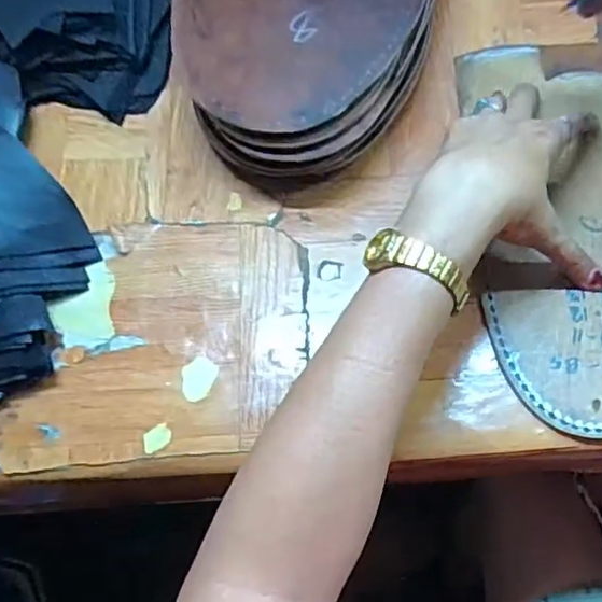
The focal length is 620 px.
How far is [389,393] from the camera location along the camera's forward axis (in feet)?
0.982

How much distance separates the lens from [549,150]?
360 mm

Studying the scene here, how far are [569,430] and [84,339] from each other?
1.009 ft

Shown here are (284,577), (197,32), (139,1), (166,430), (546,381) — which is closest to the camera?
(284,577)

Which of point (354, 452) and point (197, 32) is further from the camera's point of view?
point (197, 32)

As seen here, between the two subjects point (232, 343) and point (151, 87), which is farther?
point (151, 87)

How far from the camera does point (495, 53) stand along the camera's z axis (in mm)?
482

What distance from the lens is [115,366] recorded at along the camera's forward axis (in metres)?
0.424

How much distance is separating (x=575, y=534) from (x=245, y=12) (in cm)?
47.9

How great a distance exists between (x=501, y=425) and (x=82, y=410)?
25.7cm

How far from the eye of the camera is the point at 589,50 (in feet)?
1.515

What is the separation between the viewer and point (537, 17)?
1.604ft

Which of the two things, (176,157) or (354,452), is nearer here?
(354,452)

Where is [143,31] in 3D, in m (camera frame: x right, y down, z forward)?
(-0.102, -0.185, 0.527)

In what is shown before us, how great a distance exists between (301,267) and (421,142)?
0.128m

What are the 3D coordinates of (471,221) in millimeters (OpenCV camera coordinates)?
(86, -39, 309)

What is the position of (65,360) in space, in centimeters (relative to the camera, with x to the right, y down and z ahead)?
(-14.0, 4.2, 42.7)

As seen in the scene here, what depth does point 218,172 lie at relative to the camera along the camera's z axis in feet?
1.559

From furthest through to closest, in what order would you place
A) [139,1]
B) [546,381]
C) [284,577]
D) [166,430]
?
[139,1] > [166,430] > [546,381] > [284,577]

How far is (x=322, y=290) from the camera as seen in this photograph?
16.50 inches

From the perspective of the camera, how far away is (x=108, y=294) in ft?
1.473

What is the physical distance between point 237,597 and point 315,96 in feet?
0.979

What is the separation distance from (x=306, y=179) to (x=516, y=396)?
8.32 inches
